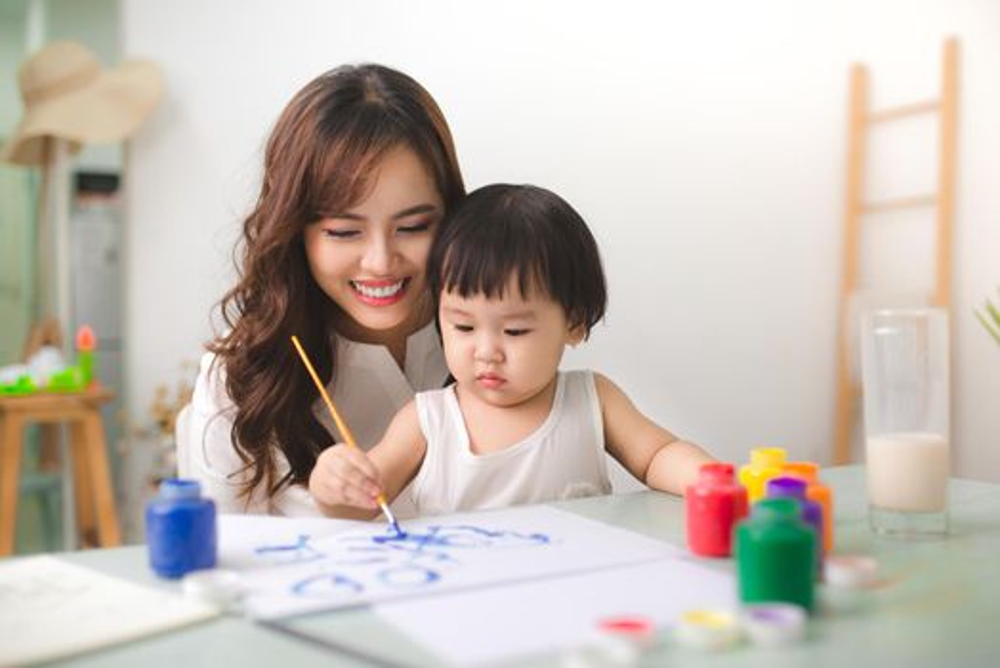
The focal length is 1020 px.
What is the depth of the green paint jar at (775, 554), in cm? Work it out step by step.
Endpoints: (776, 498), (776, 603)
Real span ≈ 6.8 cm
Apparent span = 603 - 498 = 105 px
Distance = focal length · real span / apparent span = 1020 · 6.8 / 105 = 66.1 cm
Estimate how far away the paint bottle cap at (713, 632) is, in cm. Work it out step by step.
Endpoints: (675, 630), (742, 630)
Real span ≈ 4.0 cm
Apparent span = 742 - 675 = 67 px
Distance = focal length · real span / apparent span = 1020 · 4.0 / 67 = 60.9 cm
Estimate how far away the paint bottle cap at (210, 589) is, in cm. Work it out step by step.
Endpoints: (185, 576), (244, 597)
Real span ≈ 4.3 cm
Apparent span = √((244 - 185)² + (597 - 576)²) = 63 px
Distance = focal length · real span / apparent span = 1020 · 4.3 / 63 = 69.6 cm
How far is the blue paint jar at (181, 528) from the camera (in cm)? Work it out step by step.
Endpoints: (178, 477), (178, 579)
Real span ≈ 7.6 cm
Apparent span = 579 - 477 = 102 px
Distance = focal length · real span / apparent span = 1020 · 7.6 / 102 = 76.0 cm
